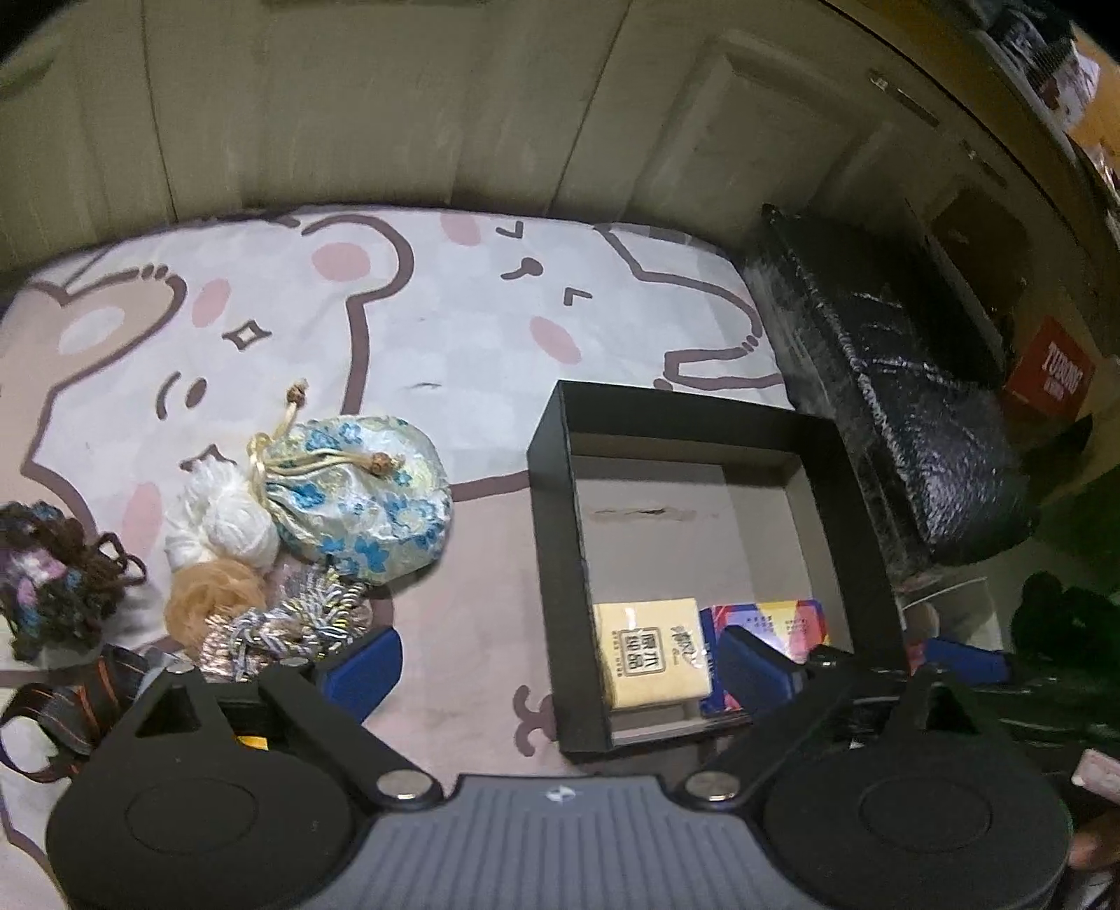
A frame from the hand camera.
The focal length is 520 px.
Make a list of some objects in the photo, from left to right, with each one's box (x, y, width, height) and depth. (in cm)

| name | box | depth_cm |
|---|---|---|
| tan scrunchie | [164, 559, 101, 100] | 18.7 |
| white scrunchie | [165, 456, 114, 115] | 20.0 |
| blue floral drawstring pouch | [248, 382, 204, 202] | 23.9 |
| black open box | [528, 382, 379, 375] | 31.9 |
| beige small box | [594, 598, 117, 112] | 24.8 |
| blue colorful box | [700, 599, 129, 117] | 28.7 |
| black plastic-wrapped package | [744, 206, 293, 383] | 35.9 |

